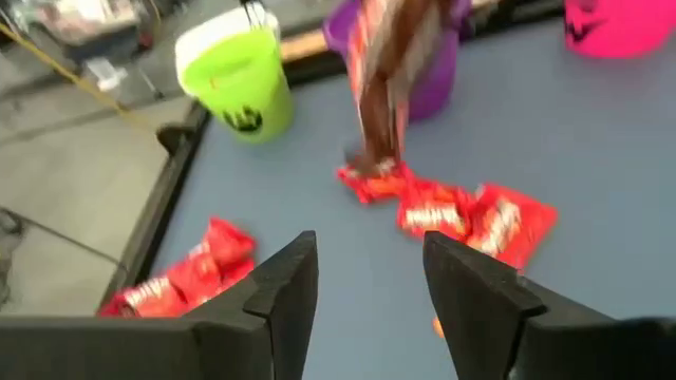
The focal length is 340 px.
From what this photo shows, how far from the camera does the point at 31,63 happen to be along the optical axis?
369.9 cm

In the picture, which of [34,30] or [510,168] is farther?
[34,30]

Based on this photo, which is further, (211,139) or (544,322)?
(211,139)

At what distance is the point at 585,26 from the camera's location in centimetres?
40.5

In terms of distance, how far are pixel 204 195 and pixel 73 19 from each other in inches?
104.20

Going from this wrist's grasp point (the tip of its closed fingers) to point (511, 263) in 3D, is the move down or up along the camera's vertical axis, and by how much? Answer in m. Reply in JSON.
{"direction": "down", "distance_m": 0.042}

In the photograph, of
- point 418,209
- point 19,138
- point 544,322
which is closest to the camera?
point 544,322

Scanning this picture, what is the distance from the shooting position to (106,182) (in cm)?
222.6

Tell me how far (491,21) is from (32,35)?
308.9cm

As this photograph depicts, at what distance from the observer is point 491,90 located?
0.445 m

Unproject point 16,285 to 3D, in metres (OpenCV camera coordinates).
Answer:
(-1.768, 0.500, 1.847)

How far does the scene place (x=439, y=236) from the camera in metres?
0.098

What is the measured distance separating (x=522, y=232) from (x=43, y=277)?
7.748ft

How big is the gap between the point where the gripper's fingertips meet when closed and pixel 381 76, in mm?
177

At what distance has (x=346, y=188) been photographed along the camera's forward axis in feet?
1.373

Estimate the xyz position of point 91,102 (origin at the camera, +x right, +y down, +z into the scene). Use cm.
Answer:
(-231.2, -84.3, 313.8)

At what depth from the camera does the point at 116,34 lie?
235.8 centimetres

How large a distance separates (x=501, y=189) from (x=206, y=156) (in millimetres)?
432

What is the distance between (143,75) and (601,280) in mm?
3608

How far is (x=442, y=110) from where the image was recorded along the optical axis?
452mm

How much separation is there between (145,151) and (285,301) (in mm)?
2626

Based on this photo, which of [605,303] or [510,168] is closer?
[605,303]

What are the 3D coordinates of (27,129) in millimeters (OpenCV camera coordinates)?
(-2956, -610, 3200)

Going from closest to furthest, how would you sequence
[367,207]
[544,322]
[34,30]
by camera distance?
[544,322] → [367,207] → [34,30]

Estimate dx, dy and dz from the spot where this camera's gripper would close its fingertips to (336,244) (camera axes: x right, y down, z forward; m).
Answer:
(-0.015, 0.036, 0.264)

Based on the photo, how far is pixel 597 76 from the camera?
1.331ft

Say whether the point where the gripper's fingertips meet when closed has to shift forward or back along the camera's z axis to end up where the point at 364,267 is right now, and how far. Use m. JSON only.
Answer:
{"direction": "forward", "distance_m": 0.237}
